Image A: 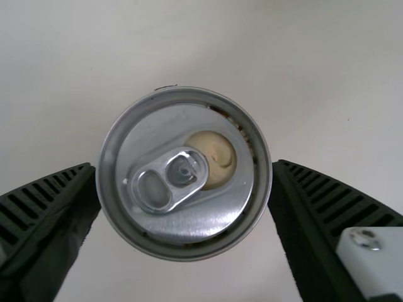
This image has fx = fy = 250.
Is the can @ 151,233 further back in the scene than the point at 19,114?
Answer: No
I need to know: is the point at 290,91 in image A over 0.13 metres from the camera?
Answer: Yes
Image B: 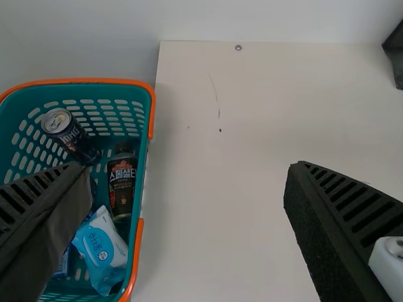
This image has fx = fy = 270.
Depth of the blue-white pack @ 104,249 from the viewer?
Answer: 0.489 metres
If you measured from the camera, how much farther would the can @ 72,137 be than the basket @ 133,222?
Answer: 0.145 metres
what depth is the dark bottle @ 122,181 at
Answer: 0.530 metres
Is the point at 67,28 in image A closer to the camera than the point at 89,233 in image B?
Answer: Yes
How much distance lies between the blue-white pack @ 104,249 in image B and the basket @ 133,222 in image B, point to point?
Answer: 0.170 metres
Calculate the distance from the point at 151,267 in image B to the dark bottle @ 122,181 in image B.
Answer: 0.188 metres
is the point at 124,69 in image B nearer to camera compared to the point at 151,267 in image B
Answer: No
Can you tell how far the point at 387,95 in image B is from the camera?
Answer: 0.526 metres
